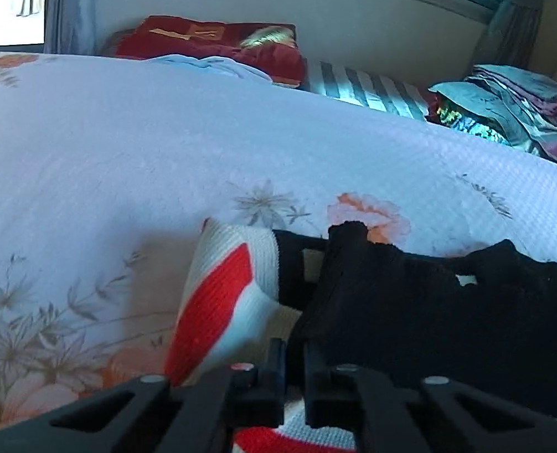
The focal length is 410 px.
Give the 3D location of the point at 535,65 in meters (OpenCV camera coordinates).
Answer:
(1.194, -0.782, 1.548)

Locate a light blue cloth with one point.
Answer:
[205,63]

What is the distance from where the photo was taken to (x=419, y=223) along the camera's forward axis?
0.866 feet

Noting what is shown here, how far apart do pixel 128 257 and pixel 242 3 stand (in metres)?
1.622

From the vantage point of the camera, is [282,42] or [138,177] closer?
[138,177]

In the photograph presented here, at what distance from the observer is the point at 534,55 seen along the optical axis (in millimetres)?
1506

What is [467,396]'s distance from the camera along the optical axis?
0.263 ft

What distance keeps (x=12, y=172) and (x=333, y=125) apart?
0.265 metres

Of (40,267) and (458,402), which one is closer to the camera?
(458,402)

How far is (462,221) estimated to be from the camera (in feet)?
0.910

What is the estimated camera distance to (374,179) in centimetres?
29.8

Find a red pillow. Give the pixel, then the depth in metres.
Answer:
[216, 36], 1.359 metres

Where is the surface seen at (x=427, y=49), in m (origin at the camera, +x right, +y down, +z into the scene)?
(0.641, -0.786, 1.593)

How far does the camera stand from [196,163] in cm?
27.2

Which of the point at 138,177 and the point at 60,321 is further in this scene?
the point at 138,177

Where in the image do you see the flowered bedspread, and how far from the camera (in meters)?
[83,166], 0.247 meters

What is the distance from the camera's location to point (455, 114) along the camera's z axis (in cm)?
118.6

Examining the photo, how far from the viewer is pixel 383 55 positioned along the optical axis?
5.310 ft

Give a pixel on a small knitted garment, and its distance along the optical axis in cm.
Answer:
[499,321], 18.1 cm

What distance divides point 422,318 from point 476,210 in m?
0.159

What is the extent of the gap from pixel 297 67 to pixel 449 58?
2.668 ft
